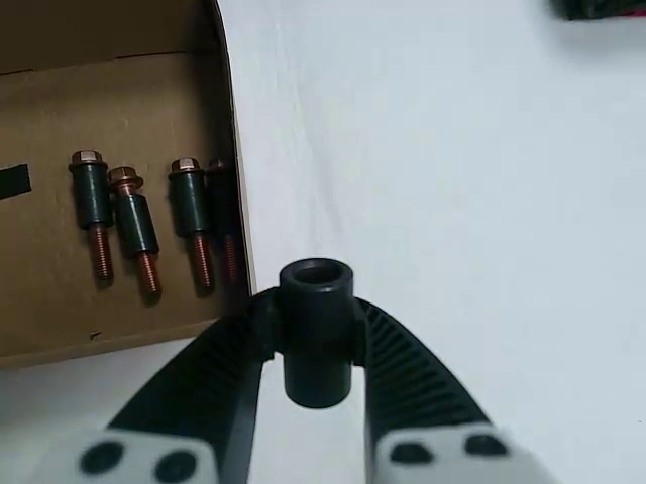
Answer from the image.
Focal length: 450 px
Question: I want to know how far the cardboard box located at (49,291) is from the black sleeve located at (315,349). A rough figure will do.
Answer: 20 cm.

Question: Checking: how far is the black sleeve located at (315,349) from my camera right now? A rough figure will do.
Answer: 13 cm.

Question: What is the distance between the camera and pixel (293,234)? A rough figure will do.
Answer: 26 cm.

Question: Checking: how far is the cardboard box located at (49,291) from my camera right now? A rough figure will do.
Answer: 25 cm.

